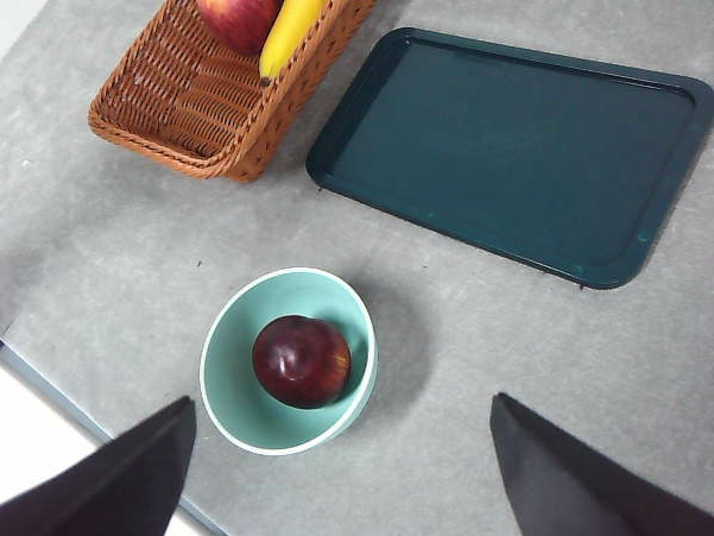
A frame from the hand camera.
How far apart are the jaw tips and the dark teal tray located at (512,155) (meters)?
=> 0.318
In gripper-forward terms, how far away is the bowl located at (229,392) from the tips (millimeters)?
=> 197
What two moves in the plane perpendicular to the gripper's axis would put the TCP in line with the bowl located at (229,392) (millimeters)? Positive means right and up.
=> [-75, -121]
